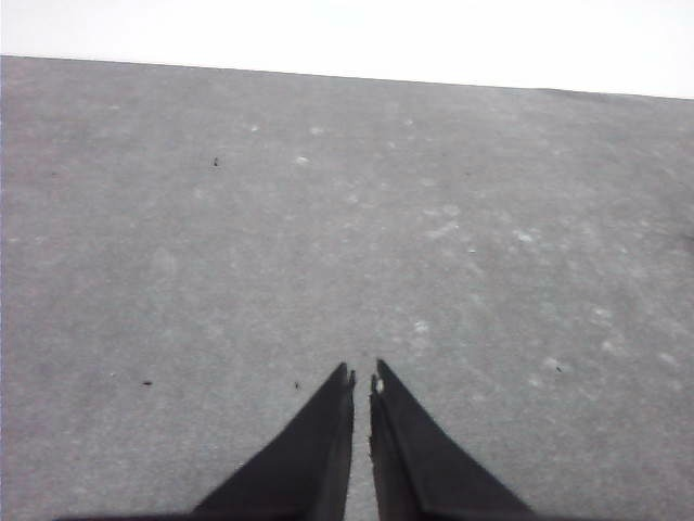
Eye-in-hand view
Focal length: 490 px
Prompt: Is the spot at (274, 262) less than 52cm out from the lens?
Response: yes

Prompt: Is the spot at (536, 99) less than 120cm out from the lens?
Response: yes

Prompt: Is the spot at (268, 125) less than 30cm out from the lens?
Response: no

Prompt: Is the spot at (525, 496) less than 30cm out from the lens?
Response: yes

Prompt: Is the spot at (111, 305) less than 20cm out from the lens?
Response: no

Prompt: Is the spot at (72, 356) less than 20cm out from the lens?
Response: no

